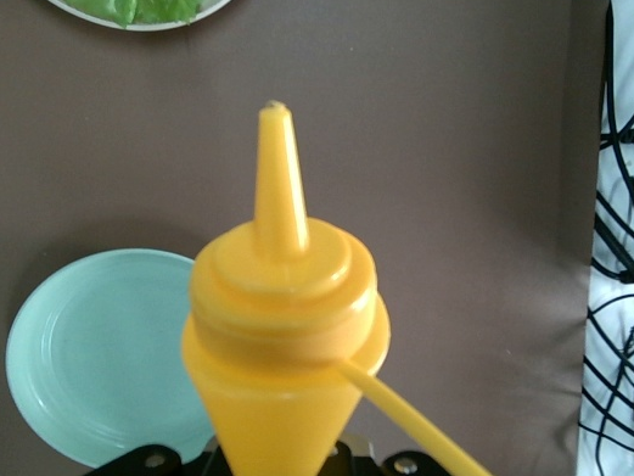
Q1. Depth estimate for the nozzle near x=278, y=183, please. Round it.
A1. The nozzle near x=278, y=183 lies at roughly 9 centimetres from the camera.

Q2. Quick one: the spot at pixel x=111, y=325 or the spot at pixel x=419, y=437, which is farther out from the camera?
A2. Looking at the spot at pixel x=419, y=437 and the spot at pixel x=111, y=325, the one further back is the spot at pixel x=111, y=325.

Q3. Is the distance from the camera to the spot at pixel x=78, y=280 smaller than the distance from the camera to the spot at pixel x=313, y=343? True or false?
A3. False

